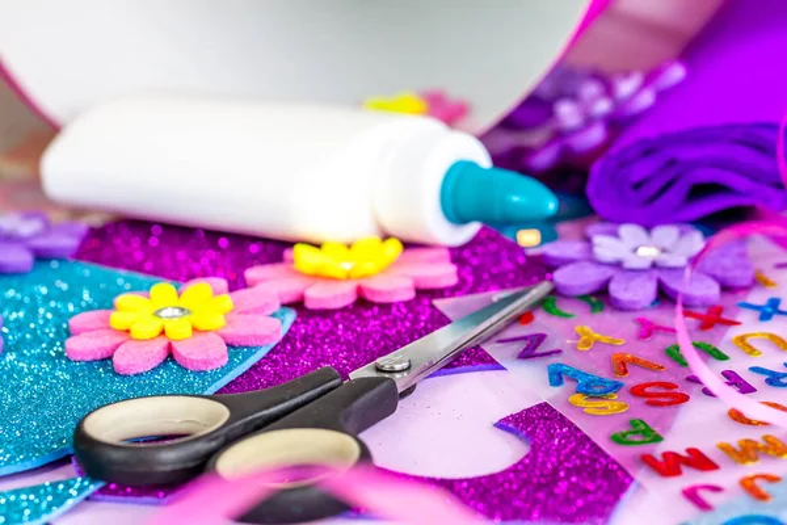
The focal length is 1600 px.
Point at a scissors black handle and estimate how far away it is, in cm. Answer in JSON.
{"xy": [189, 423], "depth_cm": 32.3}
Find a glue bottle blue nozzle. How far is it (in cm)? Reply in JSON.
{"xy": [493, 196], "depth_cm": 41.3}
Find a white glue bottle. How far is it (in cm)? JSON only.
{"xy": [285, 172], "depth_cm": 43.1}
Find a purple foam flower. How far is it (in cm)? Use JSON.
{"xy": [647, 265], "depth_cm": 40.9}
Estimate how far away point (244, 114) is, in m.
0.452
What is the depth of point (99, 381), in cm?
35.9
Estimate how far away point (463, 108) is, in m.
0.484
